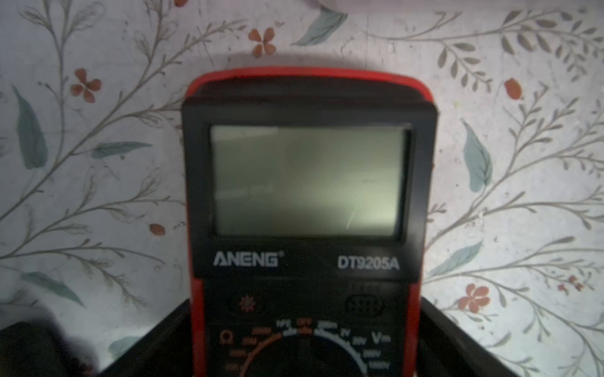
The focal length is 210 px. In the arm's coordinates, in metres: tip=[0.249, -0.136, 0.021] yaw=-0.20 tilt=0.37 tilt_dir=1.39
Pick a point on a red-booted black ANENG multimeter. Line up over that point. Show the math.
Red-booted black ANENG multimeter: at (300, 304)
Going straight down, the gripper lands at: (301, 307)
Gap right in the image ≈ 0.000 m
Gap up in the image ≈ 0.017 m
Image right, in the arm's axes = (cos(yaw), sin(yaw)) = (cos(-0.20), sin(-0.20)) = (0.980, -0.199)
Image up, in the arm's axes = (-sin(yaw), cos(yaw)) = (0.199, 0.980)
Move = gap right * image right + gap up * image up = 0.000 * (0.980, -0.199) + 0.017 * (0.199, 0.980) = (0.003, 0.017) m
Goal = tip + move = (0.249, -0.136) + (0.003, 0.017) = (0.252, -0.119) m
Length of the move = sqrt(0.003^2 + 0.017^2) = 0.017 m
Lined up before the move (within 0.02 m)? 0.017 < 0.02, so yes
